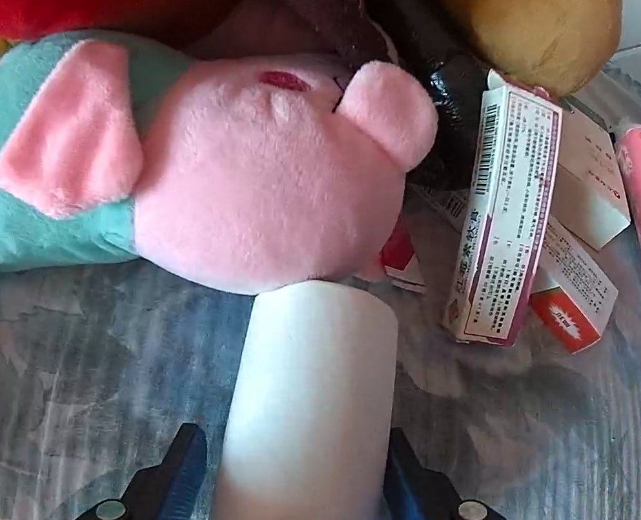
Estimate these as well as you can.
Kindly provide the distance between the spot at pixel x=565, y=479 and the spot at pixel x=222, y=324. Measure in inches. Answer: 5.9
Find the depth of the spot at pixel x=536, y=278. Measure in inches. Answer: 6.0
Tell me which of the spot at pixel x=335, y=194 and the spot at pixel x=222, y=324 is more distant from the lens. Answer: spot at pixel x=222, y=324
How far is the spot at pixel x=536, y=278 located from the spot at pixel x=6, y=397, in inches? Answer: 8.4
